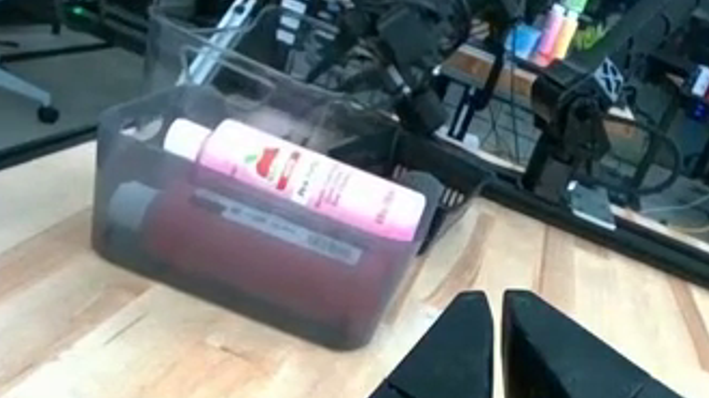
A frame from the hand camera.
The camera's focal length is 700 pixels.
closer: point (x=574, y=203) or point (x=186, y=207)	point (x=186, y=207)
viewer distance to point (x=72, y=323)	369 mm
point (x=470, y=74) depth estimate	1775 mm
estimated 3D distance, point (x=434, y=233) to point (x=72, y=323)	307 mm
